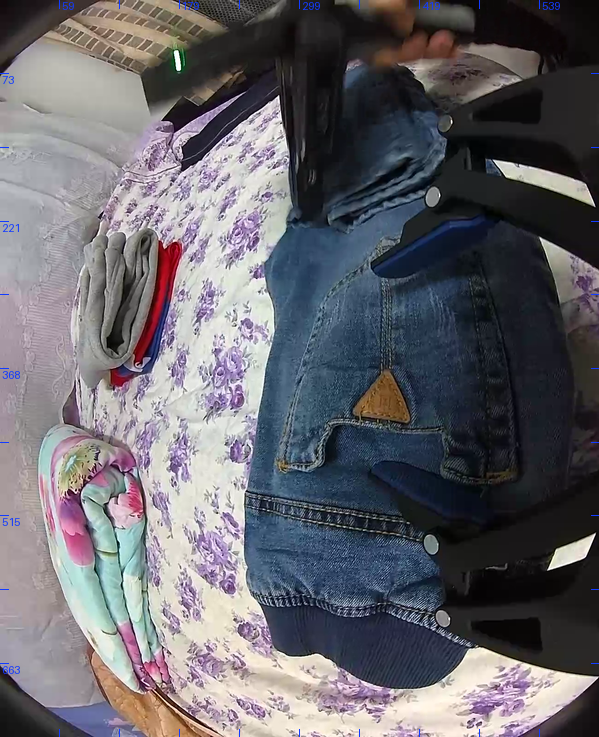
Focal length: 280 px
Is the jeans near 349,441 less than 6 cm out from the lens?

no

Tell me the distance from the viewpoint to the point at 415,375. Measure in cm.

Its depth is about 11.3 cm.

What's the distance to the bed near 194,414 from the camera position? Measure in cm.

About 25.1 cm from the camera.

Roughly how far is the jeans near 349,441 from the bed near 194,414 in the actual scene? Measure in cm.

18.1 cm

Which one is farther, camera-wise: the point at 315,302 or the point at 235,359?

The point at 235,359 sits farther back.

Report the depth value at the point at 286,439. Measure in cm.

I'd estimate 13.4 cm.

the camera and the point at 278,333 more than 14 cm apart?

yes

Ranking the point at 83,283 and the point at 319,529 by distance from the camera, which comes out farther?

The point at 83,283 is deeper.

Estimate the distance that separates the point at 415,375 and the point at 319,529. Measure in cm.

Around 7.9 cm.

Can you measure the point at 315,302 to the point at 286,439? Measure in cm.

Just about 8.3 cm.

